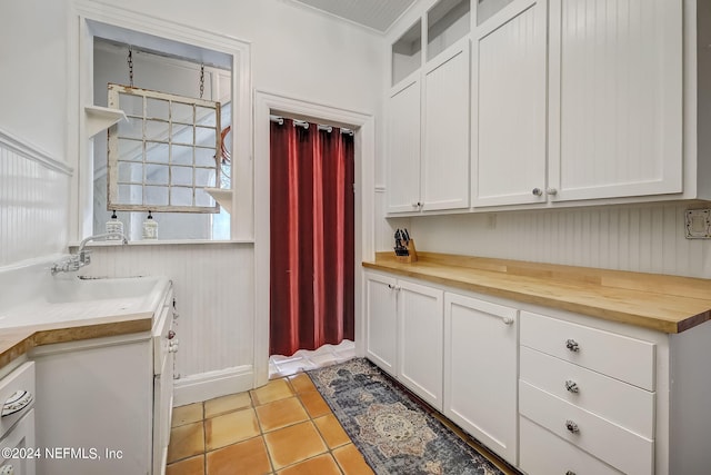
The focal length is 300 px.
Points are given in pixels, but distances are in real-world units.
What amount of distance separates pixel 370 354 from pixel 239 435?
109 cm

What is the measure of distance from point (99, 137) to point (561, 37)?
9.88 feet

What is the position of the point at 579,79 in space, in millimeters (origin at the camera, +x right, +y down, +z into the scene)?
(981, -692, 1322)

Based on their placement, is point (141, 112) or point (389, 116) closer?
point (141, 112)

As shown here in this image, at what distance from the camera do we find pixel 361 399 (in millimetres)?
1929

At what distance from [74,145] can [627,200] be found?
8.77 feet

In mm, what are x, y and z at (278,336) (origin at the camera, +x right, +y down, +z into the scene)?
(-645, 825, 2518)

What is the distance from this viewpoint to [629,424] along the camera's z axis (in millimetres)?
937

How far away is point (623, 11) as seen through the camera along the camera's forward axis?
3.87ft

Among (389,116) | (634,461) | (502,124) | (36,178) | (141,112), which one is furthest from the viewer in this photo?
(389,116)

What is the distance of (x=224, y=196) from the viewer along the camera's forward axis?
6.65 feet

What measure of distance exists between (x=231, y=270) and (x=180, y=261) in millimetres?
308

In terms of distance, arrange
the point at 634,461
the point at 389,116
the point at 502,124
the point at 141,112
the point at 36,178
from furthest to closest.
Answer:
the point at 389,116 → the point at 141,112 → the point at 502,124 → the point at 36,178 → the point at 634,461

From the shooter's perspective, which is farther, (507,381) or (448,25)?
(448,25)

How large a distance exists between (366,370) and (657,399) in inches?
68.4

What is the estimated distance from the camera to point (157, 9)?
182 centimetres

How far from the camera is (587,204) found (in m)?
1.34

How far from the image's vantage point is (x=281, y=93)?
7.00 feet

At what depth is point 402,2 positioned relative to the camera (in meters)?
2.22

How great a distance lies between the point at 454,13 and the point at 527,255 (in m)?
1.76

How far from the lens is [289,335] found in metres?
2.53

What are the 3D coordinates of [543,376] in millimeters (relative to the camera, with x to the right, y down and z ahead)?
(731, 539, 1171)

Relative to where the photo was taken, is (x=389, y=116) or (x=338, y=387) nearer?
(x=338, y=387)
